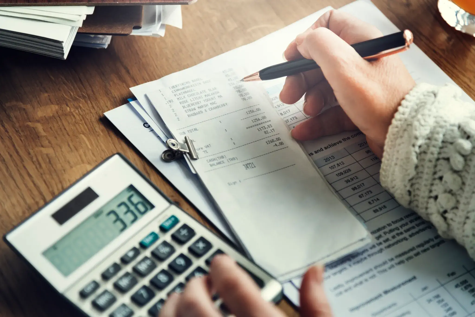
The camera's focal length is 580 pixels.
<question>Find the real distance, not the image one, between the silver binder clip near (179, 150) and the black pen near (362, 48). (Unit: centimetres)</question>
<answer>15.7 cm.</answer>
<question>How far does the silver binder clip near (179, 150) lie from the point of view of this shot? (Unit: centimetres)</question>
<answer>43.8 cm.</answer>
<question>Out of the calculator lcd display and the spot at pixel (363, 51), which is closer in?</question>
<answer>The calculator lcd display.</answer>
